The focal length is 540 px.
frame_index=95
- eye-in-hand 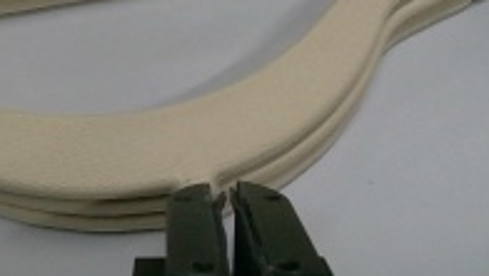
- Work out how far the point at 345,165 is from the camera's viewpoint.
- 5.5 inches.
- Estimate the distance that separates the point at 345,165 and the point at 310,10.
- 1.9 inches.
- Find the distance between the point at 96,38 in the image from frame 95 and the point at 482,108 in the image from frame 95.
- 4.1 inches.
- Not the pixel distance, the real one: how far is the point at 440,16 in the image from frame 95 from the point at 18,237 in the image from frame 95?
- 5.2 inches.
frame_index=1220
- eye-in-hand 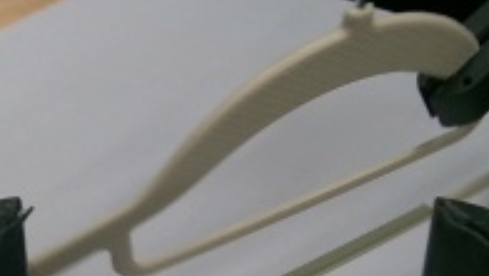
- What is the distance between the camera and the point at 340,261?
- 11.2 inches.
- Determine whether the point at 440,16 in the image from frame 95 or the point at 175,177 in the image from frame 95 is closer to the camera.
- The point at 175,177 in the image from frame 95.
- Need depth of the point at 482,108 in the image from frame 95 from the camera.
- 6.2 inches.
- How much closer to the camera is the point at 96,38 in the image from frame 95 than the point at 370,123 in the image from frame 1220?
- 10.2 inches.
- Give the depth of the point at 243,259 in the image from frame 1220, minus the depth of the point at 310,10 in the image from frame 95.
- 5.0 inches.
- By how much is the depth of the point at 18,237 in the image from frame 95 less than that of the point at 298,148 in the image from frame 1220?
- 10.2 inches.
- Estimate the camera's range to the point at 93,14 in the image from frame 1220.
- 19.7 inches.
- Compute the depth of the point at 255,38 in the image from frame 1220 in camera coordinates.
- 19.0 inches.
